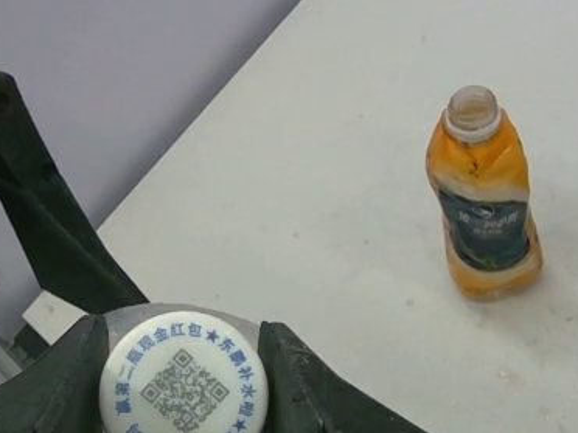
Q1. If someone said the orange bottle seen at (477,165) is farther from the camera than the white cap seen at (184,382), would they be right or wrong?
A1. right

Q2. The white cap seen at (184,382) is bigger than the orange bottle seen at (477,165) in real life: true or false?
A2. false

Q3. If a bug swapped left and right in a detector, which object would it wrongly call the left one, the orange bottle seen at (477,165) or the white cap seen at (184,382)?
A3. the orange bottle

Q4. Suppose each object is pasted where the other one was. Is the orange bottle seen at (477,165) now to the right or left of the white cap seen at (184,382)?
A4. left

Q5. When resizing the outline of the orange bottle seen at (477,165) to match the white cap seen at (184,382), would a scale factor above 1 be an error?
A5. yes

